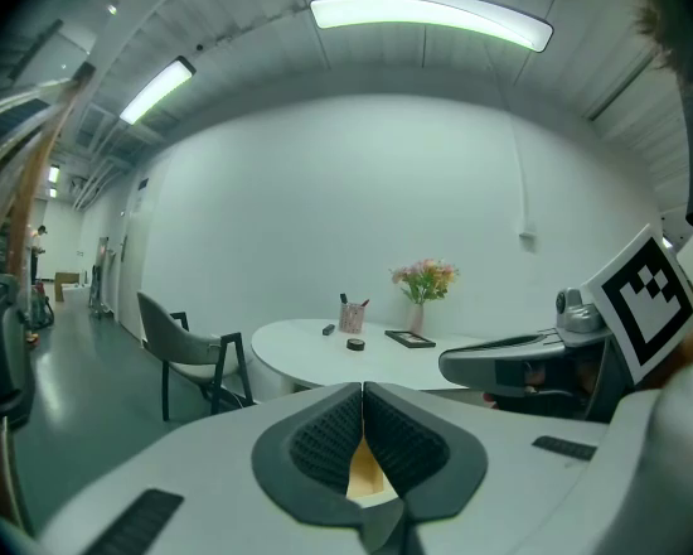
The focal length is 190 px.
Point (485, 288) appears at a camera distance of 80 centimetres.
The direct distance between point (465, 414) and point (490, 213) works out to 110 centimetres.
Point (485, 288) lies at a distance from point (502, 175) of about 66 centimetres.
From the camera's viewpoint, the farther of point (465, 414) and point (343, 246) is point (343, 246).
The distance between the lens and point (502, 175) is 81 centimetres.
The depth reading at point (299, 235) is 105 centimetres.
